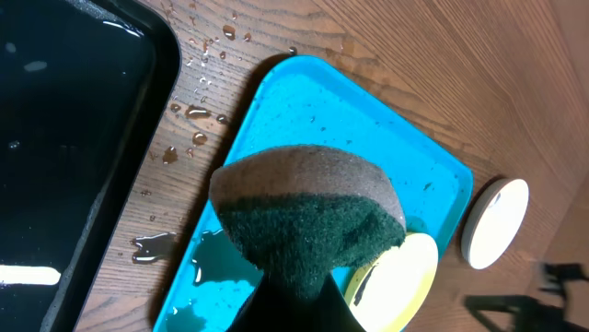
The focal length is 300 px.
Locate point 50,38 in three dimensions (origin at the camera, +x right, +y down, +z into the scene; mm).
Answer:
(-136, -71, 164)

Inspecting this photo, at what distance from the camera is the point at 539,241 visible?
0.80 m

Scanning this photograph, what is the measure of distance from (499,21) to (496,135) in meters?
0.18

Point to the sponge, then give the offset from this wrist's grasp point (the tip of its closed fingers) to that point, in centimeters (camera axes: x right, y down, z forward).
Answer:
(313,217), offset (0.5, -2.2, -2.5)

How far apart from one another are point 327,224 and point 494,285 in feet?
2.73

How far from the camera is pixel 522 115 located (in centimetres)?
51.8

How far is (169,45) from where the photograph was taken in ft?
0.57

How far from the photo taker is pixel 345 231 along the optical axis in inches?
2.99

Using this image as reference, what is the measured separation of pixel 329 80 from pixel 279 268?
22.0 cm

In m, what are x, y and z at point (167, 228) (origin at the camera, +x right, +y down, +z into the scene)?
(-0.102, 0.049, 0.238)

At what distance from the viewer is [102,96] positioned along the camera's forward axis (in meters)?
0.18

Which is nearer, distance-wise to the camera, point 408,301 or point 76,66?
point 76,66

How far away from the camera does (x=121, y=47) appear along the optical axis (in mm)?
182

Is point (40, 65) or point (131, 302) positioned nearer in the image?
point (40, 65)

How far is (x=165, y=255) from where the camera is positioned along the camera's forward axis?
24.4 centimetres

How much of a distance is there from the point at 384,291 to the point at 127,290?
13.42 inches

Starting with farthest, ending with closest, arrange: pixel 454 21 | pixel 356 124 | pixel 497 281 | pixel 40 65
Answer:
pixel 497 281 → pixel 454 21 → pixel 356 124 → pixel 40 65

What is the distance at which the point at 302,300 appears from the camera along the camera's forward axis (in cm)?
6.9
